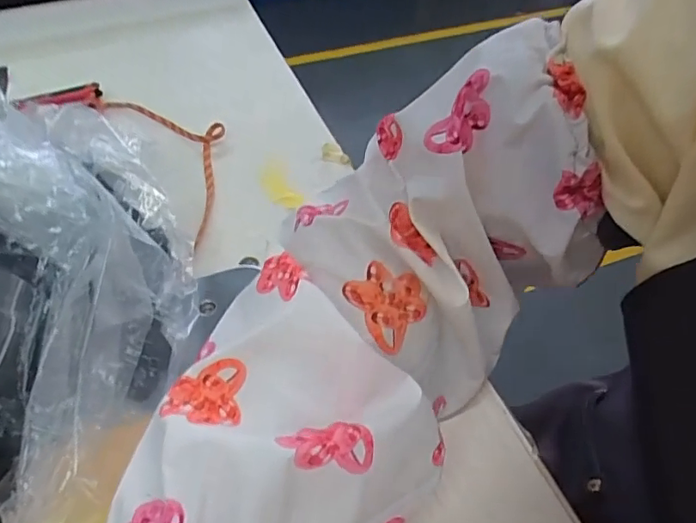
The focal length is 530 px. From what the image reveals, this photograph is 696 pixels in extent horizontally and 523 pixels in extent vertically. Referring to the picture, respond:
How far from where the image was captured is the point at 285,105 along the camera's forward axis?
44.7 cm

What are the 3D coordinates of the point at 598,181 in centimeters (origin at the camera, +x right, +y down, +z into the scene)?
(9.2, -3.0, 19.7)

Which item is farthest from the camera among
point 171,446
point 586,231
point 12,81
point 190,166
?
point 12,81

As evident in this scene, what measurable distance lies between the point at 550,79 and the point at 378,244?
8.8 cm

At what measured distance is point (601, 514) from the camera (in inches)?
11.89

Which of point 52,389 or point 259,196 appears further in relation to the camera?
point 259,196

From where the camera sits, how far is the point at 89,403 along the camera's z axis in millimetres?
233

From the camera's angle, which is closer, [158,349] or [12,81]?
[158,349]

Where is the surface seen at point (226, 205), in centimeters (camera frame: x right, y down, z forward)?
(-7.8, -3.6, 34.4)

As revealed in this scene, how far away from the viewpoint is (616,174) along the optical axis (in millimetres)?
189

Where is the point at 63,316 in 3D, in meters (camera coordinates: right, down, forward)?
(-0.127, 0.024, 0.238)

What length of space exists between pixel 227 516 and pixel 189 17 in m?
0.475

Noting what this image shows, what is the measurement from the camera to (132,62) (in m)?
0.480

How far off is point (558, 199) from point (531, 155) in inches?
0.80

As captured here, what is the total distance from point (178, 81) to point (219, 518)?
0.425 m

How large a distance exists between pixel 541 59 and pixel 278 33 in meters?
2.394

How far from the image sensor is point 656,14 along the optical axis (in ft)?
0.538

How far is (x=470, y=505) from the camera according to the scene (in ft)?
0.737

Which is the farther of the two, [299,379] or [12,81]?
[12,81]

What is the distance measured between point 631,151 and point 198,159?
28.2cm

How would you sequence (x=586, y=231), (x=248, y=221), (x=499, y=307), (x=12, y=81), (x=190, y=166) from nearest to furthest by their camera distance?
(x=586, y=231), (x=499, y=307), (x=248, y=221), (x=190, y=166), (x=12, y=81)

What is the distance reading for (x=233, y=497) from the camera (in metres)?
0.158

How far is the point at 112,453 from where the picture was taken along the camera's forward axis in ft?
0.752
